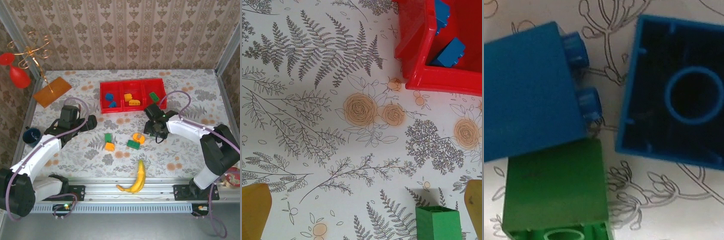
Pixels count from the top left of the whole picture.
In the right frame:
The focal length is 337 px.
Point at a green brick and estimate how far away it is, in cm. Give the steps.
Location: (559, 205)
Opposite edges: (503, 208), (607, 195)
Size in the image = sqrt((607 - 503)**2 + (208 - 195)**2) = 105 px
Actual size ~ 3.1 cm
Depth = focal length * actual size / size in the image = 337 * 3.1 / 105 = 9.9 cm
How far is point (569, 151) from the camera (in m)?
0.110
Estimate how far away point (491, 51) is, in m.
0.090
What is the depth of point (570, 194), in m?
0.100
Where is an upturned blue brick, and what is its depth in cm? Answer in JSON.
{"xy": [698, 95], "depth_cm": 8.2}
